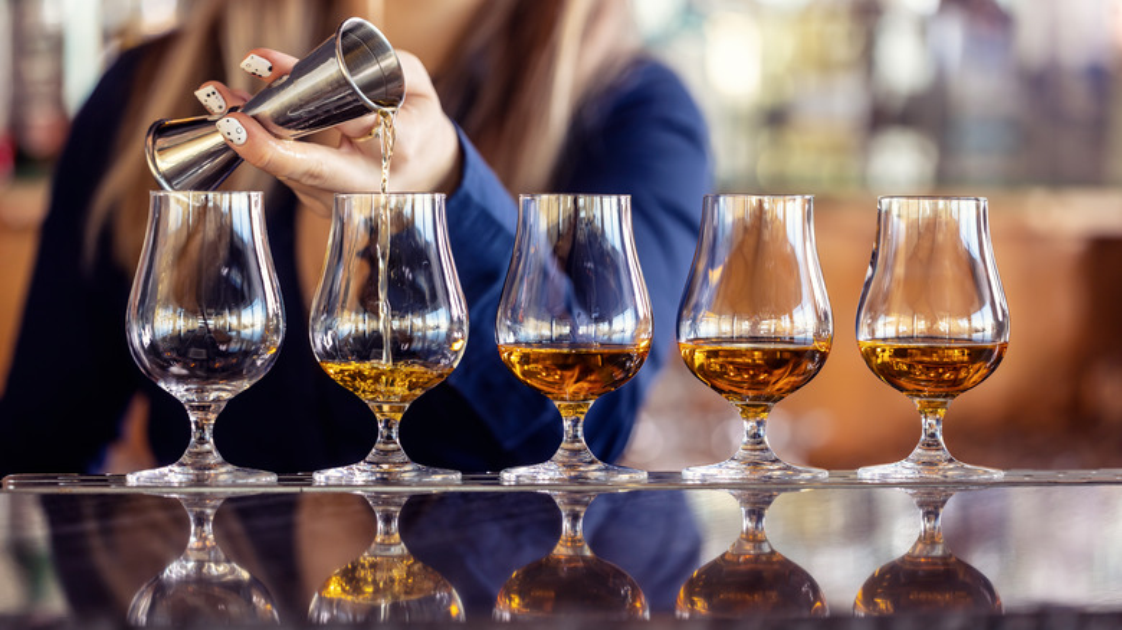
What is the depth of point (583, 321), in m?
1.177
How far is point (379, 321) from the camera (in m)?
1.156
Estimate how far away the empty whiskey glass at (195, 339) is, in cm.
115.5
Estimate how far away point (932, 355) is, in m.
1.187
